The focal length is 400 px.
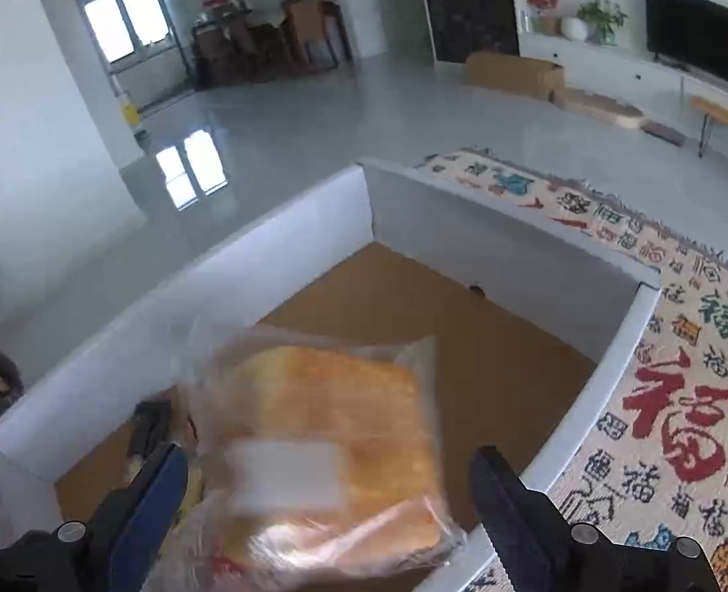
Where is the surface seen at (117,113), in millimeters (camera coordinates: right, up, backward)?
(-1884, 1519, -2547)

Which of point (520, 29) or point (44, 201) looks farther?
point (520, 29)

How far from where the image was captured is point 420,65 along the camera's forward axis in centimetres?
316.7

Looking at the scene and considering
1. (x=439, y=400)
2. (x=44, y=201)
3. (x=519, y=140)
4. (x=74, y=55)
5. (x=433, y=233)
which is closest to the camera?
(x=439, y=400)

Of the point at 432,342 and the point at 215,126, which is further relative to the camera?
the point at 215,126

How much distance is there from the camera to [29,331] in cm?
138.8

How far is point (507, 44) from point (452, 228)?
293.4cm

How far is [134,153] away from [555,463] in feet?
11.364

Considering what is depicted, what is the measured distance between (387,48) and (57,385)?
4499mm

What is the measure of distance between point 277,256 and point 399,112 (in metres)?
2.262

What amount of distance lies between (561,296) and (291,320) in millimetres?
251

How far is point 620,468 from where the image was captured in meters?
0.238

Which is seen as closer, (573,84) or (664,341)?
(664,341)

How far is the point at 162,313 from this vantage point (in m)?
0.320

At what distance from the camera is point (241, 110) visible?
10.054 ft

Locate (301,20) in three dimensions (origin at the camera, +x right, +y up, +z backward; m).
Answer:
(-0.512, 2.664, -3.195)

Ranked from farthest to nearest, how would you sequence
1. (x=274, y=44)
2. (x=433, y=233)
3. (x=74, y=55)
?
(x=274, y=44) > (x=74, y=55) > (x=433, y=233)

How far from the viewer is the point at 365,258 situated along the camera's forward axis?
1.466 ft

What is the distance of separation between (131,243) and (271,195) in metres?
0.729

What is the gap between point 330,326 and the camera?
15.03 inches

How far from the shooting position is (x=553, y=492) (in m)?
0.240

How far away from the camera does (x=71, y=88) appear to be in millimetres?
1253

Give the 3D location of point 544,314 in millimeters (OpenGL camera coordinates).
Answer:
(158, -13, -328)
